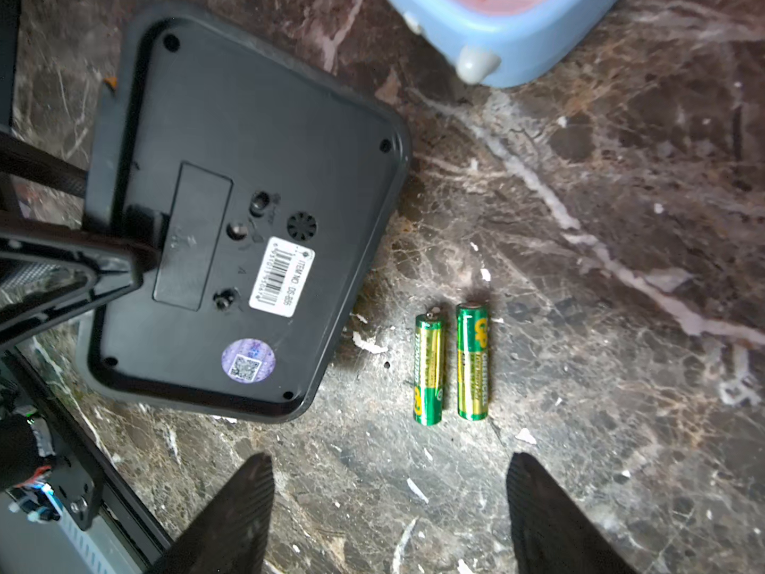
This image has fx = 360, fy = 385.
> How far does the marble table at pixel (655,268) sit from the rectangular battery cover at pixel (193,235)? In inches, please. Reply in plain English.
About 7.0 in apart.
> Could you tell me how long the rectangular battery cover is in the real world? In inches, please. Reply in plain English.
About 2.1 in, I think.
